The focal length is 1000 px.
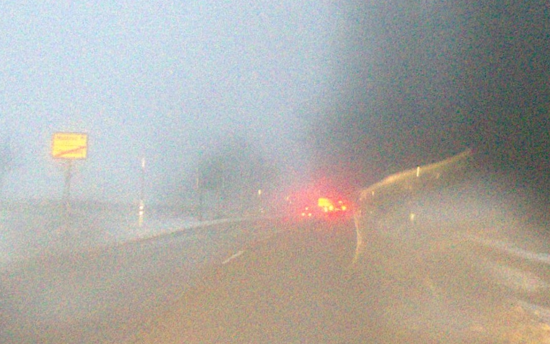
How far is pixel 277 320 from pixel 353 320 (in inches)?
33.5

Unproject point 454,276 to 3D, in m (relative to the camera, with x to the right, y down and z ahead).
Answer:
(2.70, 1.49, 14.96)

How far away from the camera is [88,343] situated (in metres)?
9.39

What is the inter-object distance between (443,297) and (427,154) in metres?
20.3

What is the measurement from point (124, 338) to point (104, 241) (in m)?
15.5

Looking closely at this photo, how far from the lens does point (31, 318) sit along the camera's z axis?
35.9ft

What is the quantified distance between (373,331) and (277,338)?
1147 millimetres

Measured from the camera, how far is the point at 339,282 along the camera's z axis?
49.6ft

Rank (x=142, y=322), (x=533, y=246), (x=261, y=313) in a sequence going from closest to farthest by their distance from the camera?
(x=142, y=322)
(x=261, y=313)
(x=533, y=246)

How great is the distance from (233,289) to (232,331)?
392cm

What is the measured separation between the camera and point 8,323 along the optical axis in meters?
10.6

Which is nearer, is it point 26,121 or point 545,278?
point 545,278

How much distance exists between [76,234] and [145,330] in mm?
16352

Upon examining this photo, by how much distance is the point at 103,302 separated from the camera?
40.6ft

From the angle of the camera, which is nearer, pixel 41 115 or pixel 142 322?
pixel 142 322

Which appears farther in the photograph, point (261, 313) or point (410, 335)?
point (261, 313)

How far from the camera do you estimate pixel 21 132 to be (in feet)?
84.7

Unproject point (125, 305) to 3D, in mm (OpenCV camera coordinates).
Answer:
(-1824, 1545, 12230)

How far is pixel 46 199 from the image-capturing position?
2596cm

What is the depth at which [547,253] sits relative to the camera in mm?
24958

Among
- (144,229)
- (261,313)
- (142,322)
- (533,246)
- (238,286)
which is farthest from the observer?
(144,229)

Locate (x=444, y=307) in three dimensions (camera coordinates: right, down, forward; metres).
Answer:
(2.10, 1.59, 12.31)

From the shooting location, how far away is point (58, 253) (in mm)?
19957
